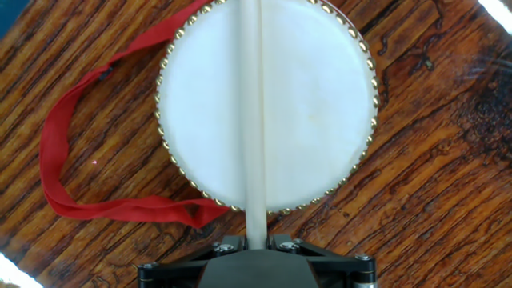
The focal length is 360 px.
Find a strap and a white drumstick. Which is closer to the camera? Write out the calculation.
Strap: at (154, 208), depth ≈ 38.1 cm
White drumstick: at (251, 83), depth ≈ 22.0 cm
Compare the depths: 22.0 < 38.1
Answer: white drumstick
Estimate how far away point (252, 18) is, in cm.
22.0
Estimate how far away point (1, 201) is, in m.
0.402
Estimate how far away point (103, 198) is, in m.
0.397
